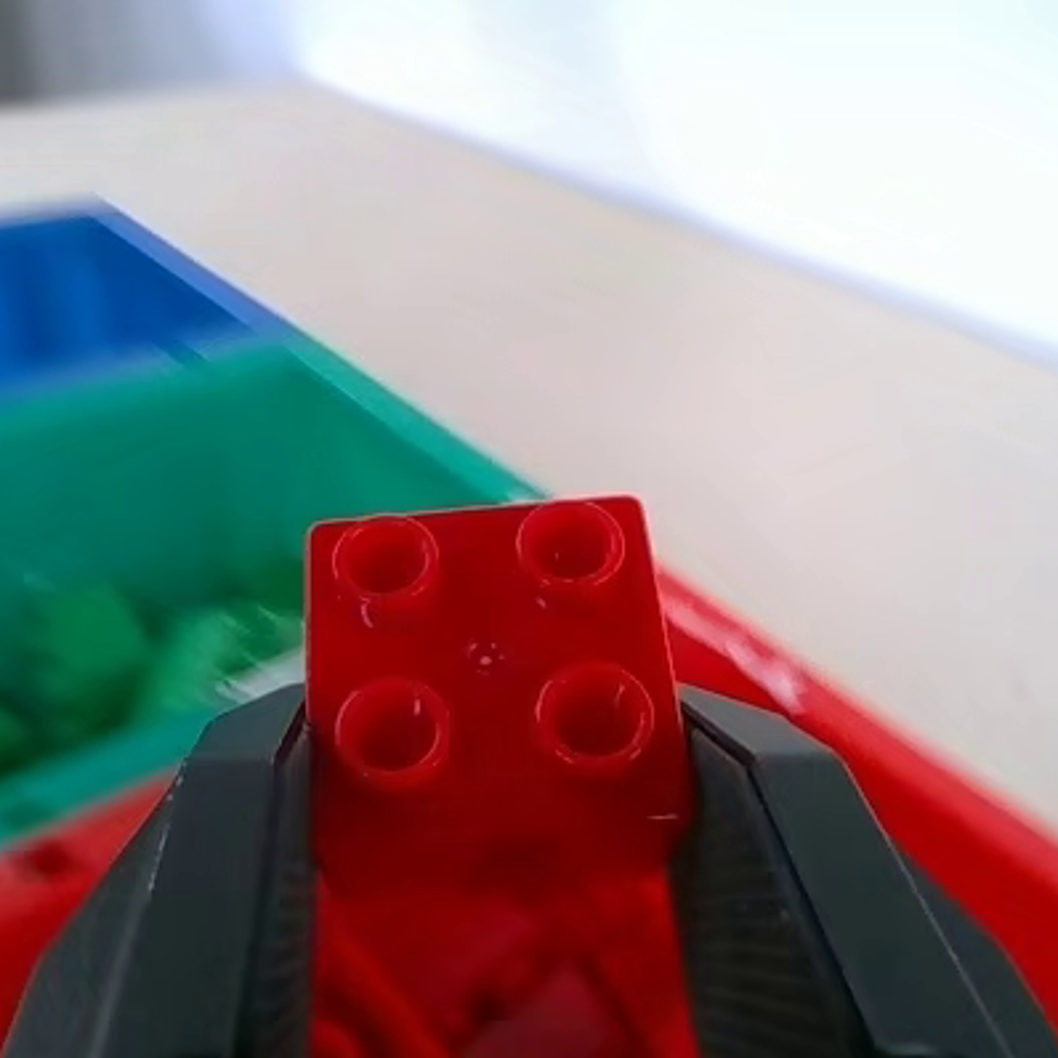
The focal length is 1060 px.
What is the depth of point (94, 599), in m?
0.259
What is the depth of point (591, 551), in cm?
9.5
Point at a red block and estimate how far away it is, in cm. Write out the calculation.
Location: (493, 705)
Edges: (476, 512), (509, 882)
Apparent size = √((509 − 476)² + (882 − 512)²) = 371 px
Real size ≈ 3.3 cm
Distance from the camera = focal length × real size / apparent size = 1060 × 3.3 / 371 = 9.4 cm
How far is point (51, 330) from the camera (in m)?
0.358
